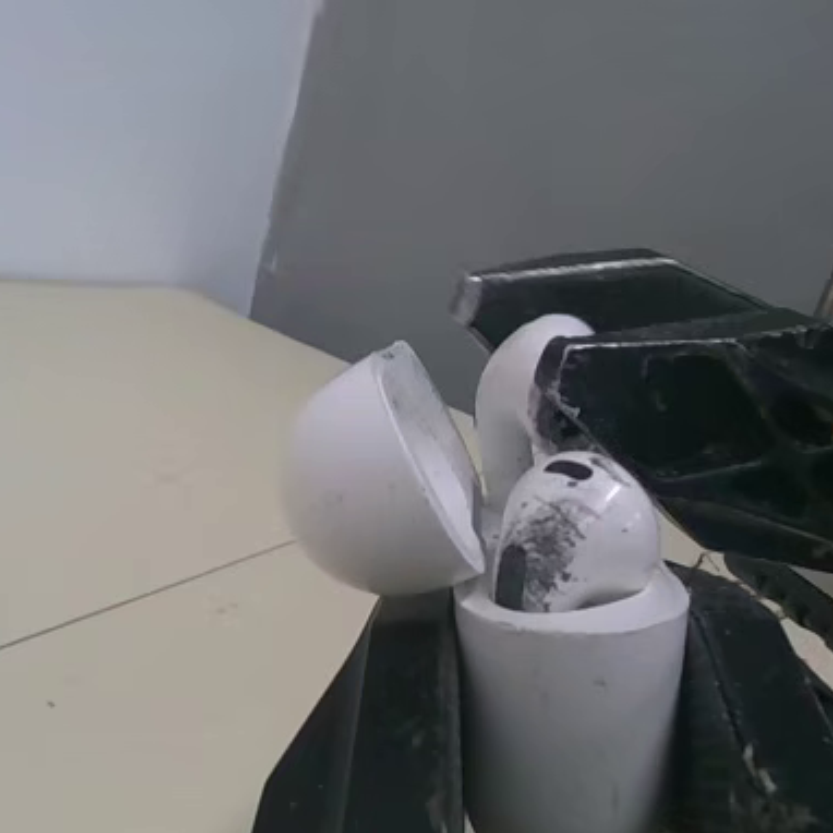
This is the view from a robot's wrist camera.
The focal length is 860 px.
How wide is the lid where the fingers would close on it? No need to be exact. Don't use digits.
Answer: two centimetres
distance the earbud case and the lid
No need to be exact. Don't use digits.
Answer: three centimetres
